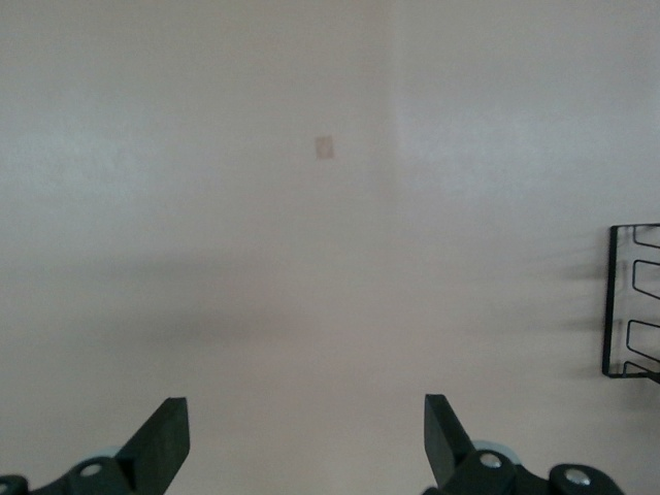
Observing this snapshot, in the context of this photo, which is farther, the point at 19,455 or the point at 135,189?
the point at 19,455

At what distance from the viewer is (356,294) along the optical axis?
57.3 cm

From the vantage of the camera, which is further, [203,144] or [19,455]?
[19,455]

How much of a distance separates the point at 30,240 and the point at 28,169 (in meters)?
0.10

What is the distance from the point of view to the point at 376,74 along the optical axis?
1.755 feet

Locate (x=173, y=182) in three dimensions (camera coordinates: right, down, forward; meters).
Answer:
(-0.221, -0.097, 0.551)

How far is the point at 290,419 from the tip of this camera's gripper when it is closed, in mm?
475

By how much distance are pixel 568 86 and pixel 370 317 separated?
1.371 ft

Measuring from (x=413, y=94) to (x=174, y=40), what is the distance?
32.6 centimetres

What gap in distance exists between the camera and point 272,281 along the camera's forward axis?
0.57 metres

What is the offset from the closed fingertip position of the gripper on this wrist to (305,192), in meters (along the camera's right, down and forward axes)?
(-0.028, -0.145, 0.390)

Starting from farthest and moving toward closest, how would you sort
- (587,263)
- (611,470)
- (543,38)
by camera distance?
(611,470)
(587,263)
(543,38)

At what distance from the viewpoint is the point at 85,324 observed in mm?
575

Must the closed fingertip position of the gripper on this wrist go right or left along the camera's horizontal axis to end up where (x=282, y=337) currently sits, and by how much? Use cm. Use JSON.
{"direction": "left", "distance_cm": 6.4}

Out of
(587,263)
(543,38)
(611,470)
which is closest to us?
(543,38)

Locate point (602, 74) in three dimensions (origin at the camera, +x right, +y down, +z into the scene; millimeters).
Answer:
(365, -240, 537)

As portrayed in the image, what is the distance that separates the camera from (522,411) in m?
0.60

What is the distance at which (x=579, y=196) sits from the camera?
1.830 feet

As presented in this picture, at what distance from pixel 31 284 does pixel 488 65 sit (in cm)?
70.8

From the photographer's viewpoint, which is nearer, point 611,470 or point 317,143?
point 317,143

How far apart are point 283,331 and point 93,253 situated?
291 mm

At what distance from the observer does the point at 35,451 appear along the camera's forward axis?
1.966 ft

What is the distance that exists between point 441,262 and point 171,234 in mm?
383

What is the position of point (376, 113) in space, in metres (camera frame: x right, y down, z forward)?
(0.059, -0.187, 0.541)

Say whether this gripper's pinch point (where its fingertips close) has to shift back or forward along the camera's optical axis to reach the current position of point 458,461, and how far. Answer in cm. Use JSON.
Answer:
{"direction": "back", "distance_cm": 5.3}

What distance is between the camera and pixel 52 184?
1.803 ft

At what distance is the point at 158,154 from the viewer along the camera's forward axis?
0.55m
